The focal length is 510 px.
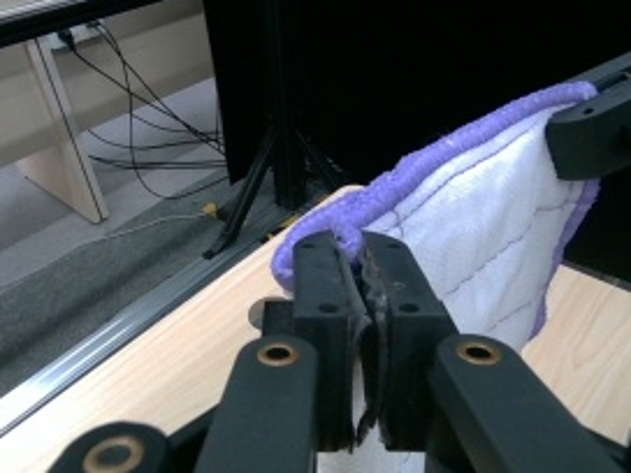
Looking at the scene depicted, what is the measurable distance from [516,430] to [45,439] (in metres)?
0.466

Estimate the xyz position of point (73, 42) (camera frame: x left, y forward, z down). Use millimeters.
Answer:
(678, 1387, -542)

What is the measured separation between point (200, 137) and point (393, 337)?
2108 mm

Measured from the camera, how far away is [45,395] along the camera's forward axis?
3.819ft

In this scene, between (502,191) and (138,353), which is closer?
(502,191)

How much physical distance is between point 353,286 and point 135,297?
4.731 feet

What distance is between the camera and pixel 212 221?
1.684 meters

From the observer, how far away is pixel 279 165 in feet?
5.211

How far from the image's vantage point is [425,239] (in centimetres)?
13.1

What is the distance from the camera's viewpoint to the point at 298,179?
5.337 ft

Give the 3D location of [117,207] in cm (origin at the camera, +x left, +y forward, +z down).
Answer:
(70.2, 176.5, -10.3)

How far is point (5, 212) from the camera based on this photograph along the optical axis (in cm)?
177.4

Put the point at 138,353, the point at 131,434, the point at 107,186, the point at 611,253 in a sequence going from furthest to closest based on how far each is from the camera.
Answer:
the point at 107,186 → the point at 611,253 → the point at 138,353 → the point at 131,434

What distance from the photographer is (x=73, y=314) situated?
138.2 centimetres

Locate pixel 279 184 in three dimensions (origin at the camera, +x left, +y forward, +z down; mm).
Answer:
(118, 1645, -171)

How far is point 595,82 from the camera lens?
149mm

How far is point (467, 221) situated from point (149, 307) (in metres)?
1.351

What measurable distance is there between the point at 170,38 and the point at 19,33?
771 mm

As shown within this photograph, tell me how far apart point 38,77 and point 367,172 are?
0.954 meters

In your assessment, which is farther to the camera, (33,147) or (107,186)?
(107,186)

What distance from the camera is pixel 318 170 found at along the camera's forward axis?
1569mm

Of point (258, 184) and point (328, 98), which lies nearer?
point (328, 98)

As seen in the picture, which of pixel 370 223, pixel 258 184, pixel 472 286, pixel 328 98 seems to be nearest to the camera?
pixel 370 223
